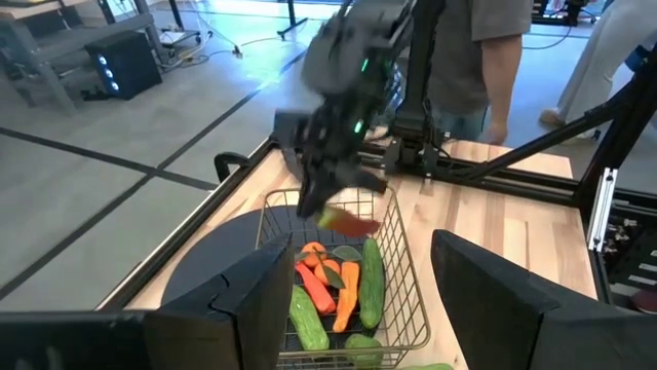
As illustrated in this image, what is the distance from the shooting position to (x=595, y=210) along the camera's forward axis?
609 mm

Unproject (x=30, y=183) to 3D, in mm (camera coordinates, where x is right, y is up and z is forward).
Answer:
(-2055, 36, 2241)

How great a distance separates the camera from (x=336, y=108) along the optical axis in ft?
1.230

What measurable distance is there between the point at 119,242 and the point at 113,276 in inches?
9.34

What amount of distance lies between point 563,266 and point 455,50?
0.601m

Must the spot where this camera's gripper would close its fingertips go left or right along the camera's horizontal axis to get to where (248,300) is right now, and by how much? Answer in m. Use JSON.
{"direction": "left", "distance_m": 0.026}

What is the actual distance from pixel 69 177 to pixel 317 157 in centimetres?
260.1

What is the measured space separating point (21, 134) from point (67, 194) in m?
1.238

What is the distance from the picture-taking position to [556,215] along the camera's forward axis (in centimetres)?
67.3

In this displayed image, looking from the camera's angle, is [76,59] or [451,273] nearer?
[451,273]

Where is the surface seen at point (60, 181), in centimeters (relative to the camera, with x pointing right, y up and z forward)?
(-185.8, 5.0, 224.8)

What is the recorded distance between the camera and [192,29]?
14.619 feet

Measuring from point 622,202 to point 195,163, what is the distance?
226.9 cm

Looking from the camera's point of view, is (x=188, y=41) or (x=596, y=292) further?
(x=188, y=41)

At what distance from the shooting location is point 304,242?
0.650m

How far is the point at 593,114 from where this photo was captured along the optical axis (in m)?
0.567

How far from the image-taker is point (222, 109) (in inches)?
115.99

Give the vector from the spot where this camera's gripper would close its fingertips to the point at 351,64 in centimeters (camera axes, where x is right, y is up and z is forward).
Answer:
(0.9, 14.2, 21.7)

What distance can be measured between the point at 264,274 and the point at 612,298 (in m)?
0.677

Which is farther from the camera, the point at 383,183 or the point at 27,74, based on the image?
the point at 27,74

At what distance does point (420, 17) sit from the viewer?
58.1 centimetres

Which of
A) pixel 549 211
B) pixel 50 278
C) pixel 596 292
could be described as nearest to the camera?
pixel 596 292

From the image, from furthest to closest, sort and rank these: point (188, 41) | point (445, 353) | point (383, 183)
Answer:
point (188, 41) > point (445, 353) > point (383, 183)

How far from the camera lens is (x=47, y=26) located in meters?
2.890

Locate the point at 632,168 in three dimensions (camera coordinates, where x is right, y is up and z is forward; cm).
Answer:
(187.4, 12.9, 204.6)

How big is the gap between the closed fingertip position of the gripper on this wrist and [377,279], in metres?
0.453

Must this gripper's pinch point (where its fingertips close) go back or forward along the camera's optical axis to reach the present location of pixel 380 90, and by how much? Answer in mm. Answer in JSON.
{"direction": "forward", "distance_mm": 279}
